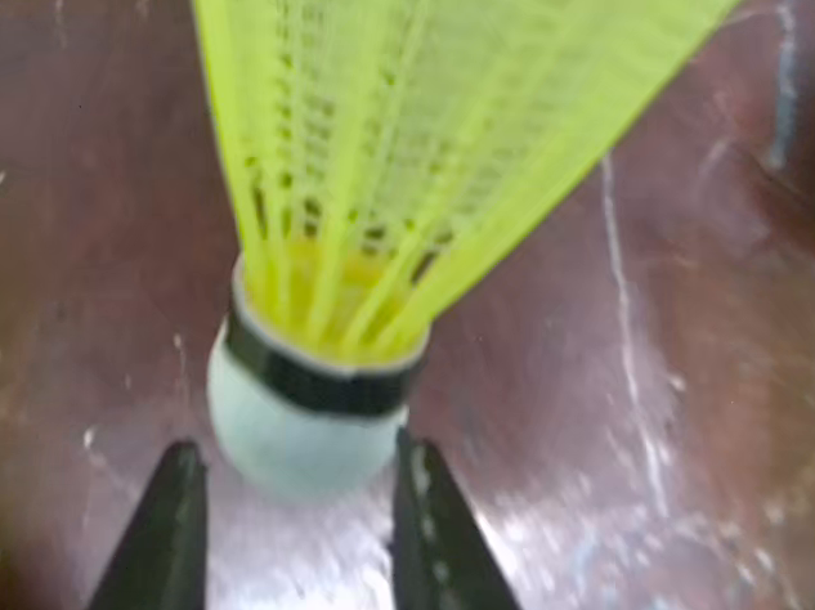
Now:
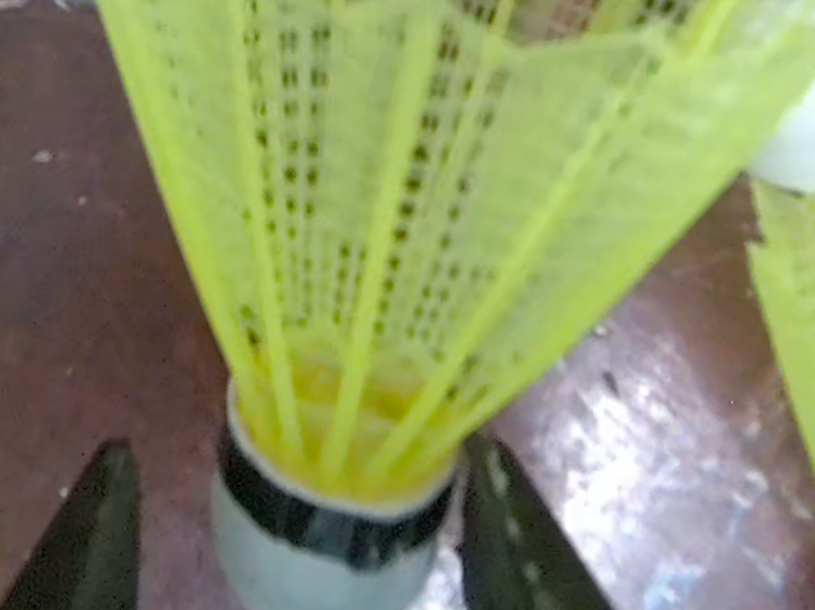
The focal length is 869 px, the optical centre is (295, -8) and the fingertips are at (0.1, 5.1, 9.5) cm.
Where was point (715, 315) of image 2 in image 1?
[774, 408]
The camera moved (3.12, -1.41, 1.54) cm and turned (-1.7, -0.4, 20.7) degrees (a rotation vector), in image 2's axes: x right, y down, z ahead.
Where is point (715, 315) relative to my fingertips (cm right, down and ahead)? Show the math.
Same point in image 1: (774, 408)
Lens distortion: small
With the camera's turn undone = (774, 408) rotated by (1.7, 0.4, -20.7) degrees = (888, 184)
Shift in x = 888 − 715 = 173 px
Pixels from centre = 888 − 295 = 593 px
Depth = (focal length × move right − pixels from centre × move ahead) ÷ shift = (869 × 3.12 − 593 × 1.54) ÷ 173 = (2711.28 − 913.22) ÷ 173 = 1798.06 ÷ 173 = 10.4 cm
Right of the camera ≈ 5.0 cm
Down from the camera ≈ 3.6 cm
From the fingertips = (right, down, depth) − fingertips = (5.0, 3.6, 10.4) − (0.1, 5.1, 9.5) = (4.9, -1.5, 0.9) cm
Would the fingertips close on that exact spot? maybe
